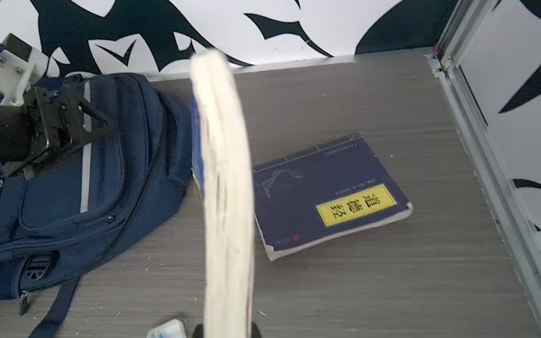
the point at 281,25 vs the navy student bag located at 42,214 depth delta: 18cm
the yellow label located at 357,206 z-depth: 39cm
the point at 156,234 observed depth: 40cm
camera depth of the point at 340,247: 38cm
depth at the point at 156,63: 56cm
the point at 43,96 vs the point at 129,4 farther: the point at 129,4
depth to the point at 419,321: 34cm
